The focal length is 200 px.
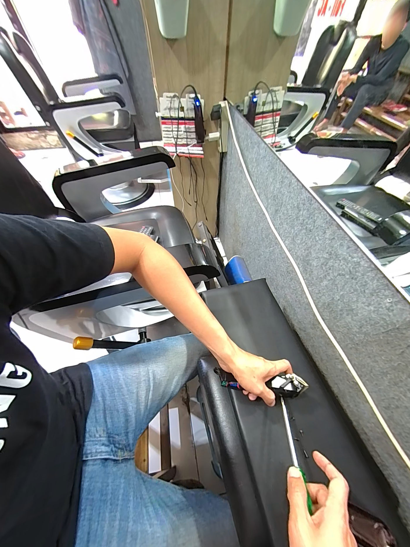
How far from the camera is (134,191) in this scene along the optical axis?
5.858 ft

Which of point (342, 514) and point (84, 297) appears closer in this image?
point (342, 514)

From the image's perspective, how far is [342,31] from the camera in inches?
51.85

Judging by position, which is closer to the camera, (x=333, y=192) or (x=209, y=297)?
(x=209, y=297)

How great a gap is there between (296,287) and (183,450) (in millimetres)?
859

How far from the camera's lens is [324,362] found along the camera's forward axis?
55.0 centimetres

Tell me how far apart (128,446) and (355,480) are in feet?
1.422

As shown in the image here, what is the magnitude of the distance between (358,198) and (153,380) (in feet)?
3.778

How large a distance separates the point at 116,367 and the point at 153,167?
2.324 feet

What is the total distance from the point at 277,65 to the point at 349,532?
1.327 meters

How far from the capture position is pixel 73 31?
1.628 metres

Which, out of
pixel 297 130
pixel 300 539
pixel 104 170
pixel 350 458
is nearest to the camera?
pixel 300 539

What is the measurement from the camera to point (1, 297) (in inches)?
8.05

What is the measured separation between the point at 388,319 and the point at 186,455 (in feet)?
3.107

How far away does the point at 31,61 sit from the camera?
45.09 inches

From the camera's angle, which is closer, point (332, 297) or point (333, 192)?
point (332, 297)

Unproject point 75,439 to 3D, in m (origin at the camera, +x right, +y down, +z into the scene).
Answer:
(-0.246, 0.315, 0.376)

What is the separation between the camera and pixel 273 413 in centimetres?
40.5

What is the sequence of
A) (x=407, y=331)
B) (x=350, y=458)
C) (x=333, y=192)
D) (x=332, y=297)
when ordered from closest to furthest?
(x=407, y=331), (x=350, y=458), (x=332, y=297), (x=333, y=192)

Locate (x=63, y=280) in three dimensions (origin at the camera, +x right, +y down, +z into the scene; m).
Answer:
(-0.184, 0.009, 0.257)

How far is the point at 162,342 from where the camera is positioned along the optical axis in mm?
591

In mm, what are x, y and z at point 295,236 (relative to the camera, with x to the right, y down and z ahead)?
(265, -109, 578)

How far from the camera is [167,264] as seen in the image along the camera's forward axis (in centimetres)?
36.8
